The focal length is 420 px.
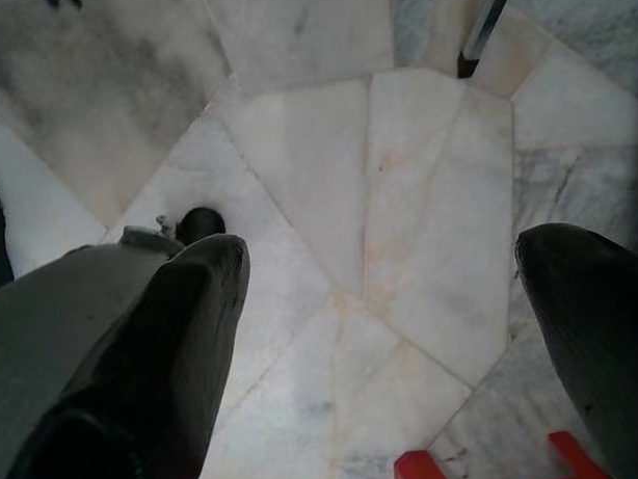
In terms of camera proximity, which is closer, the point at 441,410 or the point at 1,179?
the point at 1,179

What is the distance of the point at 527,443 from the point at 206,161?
2.493 feet

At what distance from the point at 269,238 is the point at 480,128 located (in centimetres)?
37.6

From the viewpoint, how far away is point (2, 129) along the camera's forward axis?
22.51 inches

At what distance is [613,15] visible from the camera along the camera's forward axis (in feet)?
2.169

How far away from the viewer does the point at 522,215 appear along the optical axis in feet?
2.302

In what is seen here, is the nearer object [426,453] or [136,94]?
[136,94]

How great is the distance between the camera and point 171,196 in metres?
0.617

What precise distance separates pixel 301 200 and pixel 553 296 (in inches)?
22.33

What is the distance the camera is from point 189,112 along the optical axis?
599 millimetres

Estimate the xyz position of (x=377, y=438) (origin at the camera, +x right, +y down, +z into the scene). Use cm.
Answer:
(10.5, 35.5, 74.9)

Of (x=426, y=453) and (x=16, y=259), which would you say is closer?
(x=16, y=259)

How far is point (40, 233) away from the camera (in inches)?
23.76

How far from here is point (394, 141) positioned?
64.6cm

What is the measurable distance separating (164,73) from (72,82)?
125mm

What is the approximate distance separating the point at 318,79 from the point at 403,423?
59.9 cm

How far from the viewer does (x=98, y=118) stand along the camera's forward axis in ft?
1.919

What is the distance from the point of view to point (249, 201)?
632mm

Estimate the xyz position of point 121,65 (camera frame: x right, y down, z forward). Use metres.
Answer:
(-0.274, -0.241, 0.576)

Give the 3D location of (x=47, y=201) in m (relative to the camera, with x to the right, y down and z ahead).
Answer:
(-0.389, -0.055, 0.597)
